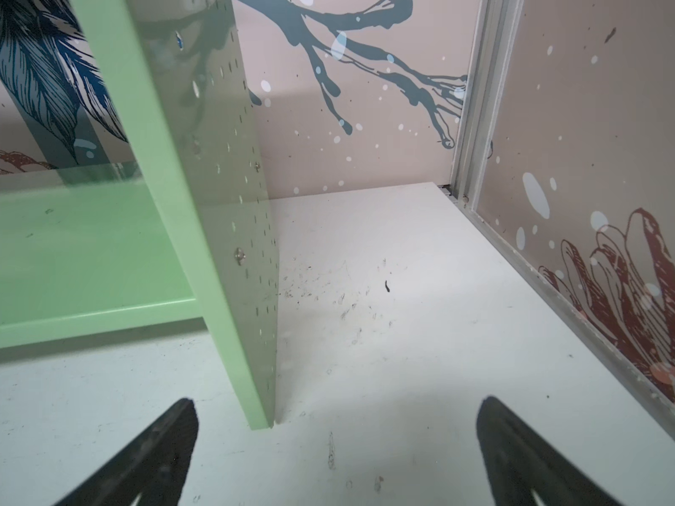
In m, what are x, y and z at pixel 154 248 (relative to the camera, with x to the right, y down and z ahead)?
(-0.098, -0.002, 0.153)

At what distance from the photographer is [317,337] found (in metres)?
0.258

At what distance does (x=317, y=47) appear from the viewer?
0.390 m

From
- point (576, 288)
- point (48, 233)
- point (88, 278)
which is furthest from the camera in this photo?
point (576, 288)

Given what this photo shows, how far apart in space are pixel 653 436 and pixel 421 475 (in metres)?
0.155

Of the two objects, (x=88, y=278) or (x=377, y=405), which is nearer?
(x=88, y=278)

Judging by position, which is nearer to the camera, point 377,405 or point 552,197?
point 377,405

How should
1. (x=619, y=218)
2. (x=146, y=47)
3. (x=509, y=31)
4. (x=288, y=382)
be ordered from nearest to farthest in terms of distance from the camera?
(x=146, y=47), (x=288, y=382), (x=619, y=218), (x=509, y=31)

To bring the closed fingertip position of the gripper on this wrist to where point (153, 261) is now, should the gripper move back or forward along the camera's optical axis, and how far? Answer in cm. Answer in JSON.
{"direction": "forward", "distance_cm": 5.0}

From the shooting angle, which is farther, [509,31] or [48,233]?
[509,31]

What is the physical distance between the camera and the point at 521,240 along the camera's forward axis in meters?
0.393

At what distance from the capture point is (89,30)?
69mm

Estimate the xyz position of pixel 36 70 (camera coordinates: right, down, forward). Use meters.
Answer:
(-0.396, -0.225, 0.370)

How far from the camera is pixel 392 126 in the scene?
0.455m

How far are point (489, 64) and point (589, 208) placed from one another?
234mm

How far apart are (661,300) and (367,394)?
0.255 m

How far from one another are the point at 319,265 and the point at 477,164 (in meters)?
0.315

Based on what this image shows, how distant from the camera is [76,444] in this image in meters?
0.201

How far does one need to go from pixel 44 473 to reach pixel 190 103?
0.246 metres

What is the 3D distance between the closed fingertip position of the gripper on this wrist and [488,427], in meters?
0.048

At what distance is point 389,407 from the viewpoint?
20.8 cm

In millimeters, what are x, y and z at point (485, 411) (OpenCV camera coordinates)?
(47, 47, 90)

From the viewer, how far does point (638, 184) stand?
0.789ft

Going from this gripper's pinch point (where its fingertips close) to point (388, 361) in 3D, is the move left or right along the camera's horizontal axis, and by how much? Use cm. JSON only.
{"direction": "right", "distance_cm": 4.3}

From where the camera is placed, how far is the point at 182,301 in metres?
0.123

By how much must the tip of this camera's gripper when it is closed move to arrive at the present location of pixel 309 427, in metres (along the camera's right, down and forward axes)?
(-0.019, 0.065, 0.105)

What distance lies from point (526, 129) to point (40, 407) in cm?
55.4
